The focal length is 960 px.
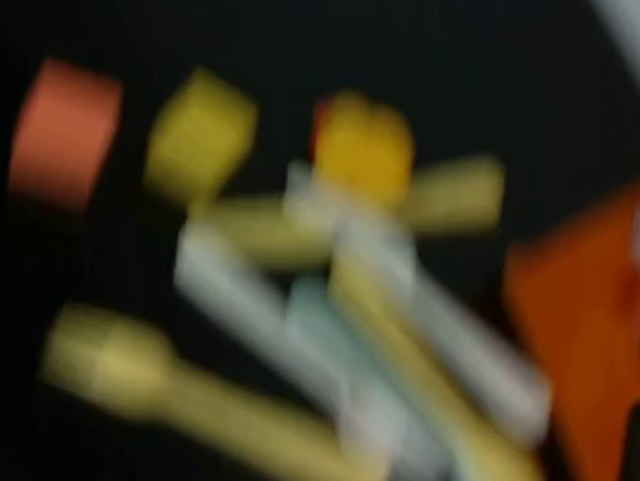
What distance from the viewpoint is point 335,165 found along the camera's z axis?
18.75 inches

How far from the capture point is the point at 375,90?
0.530 metres

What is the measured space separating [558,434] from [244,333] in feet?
0.541

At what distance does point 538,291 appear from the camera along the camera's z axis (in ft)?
1.596

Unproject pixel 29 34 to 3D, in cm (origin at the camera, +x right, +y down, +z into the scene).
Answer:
(-14.3, -10.2, 47.0)

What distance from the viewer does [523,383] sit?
47.5 centimetres

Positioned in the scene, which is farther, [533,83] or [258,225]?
[533,83]

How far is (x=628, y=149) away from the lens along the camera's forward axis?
57.8 centimetres

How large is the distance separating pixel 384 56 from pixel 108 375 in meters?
0.245

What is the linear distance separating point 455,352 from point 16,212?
21.8 centimetres

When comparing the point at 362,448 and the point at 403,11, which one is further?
the point at 403,11

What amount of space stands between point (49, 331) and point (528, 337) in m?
0.231

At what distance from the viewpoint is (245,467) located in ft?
1.374

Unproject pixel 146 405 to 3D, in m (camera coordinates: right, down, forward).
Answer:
(-0.075, 0.071, 0.413)

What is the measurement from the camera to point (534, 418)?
0.474 metres

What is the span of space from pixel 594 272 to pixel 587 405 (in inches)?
2.71

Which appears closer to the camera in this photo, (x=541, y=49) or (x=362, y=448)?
(x=362, y=448)

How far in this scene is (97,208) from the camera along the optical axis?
443 mm

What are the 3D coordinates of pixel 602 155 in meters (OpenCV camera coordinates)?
(0.167, -0.050, 0.569)

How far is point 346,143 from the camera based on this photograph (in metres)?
0.483

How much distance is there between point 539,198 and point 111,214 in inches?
9.42
